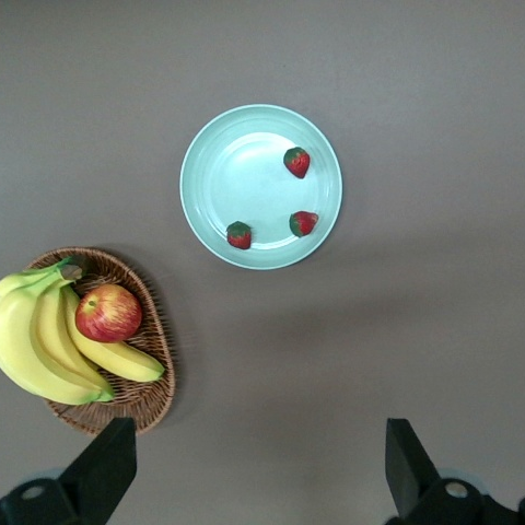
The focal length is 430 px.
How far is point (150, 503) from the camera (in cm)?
65.9
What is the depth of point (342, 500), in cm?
62.6
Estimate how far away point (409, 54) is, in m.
0.486
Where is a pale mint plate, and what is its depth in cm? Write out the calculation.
Position in the image: (235, 177)
Edges: (261, 105), (261, 269)
Size in pixels = 269 - 105 = 164 px
Physical size ≈ 19.8 cm
Distance from the camera = focal length · physical size / size in pixels = 430 · 19.8 / 164 = 51.9 cm
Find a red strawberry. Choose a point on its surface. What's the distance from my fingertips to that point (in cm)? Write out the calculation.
Where the fingertips would meet: pixel (262, 427), depth ≈ 16.4 cm
Red strawberry: pixel (296, 159), depth ≈ 49.7 cm
Forward = object depth - fingertip depth = 49.7 - 16.4 = 33.3 cm
Right of the fingertips ≈ 2.0 cm
Down from the fingertips ≈ -18.9 cm
Total distance = √(forward² + right² + down²) = √(33.3² + 2.0² + (-18.9)²) = 38.3 cm
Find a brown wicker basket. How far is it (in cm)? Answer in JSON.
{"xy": [143, 401], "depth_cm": 60.5}
